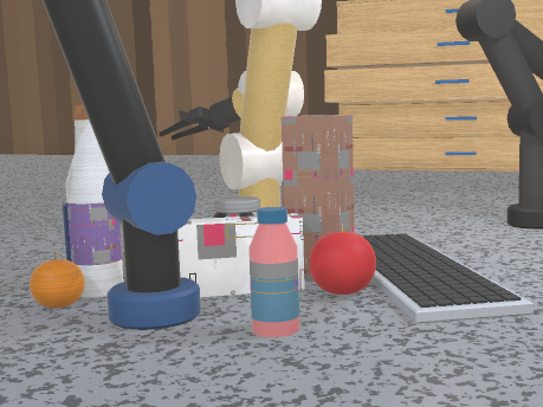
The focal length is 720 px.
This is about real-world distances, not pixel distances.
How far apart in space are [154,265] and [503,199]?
3.671ft

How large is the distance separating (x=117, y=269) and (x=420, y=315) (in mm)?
387

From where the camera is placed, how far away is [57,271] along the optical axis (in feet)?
2.718

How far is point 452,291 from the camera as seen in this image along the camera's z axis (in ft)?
2.575

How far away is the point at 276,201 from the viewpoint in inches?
47.32

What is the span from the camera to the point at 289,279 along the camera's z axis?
70.5 centimetres

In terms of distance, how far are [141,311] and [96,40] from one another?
0.271 metres

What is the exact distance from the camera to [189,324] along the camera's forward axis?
29.98 inches

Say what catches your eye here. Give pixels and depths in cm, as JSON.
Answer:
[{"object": "bottle", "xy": [91, 214], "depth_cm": 87.9}, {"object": "keyboard", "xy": [438, 283], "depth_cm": 82.4}]

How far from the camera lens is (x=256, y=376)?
0.604 m

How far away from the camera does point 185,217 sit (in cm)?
75.7

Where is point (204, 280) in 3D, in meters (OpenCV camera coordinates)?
(-0.080, 0.093, 0.867)

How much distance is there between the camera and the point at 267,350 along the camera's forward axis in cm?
66.8

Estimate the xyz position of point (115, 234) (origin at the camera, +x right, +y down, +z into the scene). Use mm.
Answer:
(-191, 39, 899)
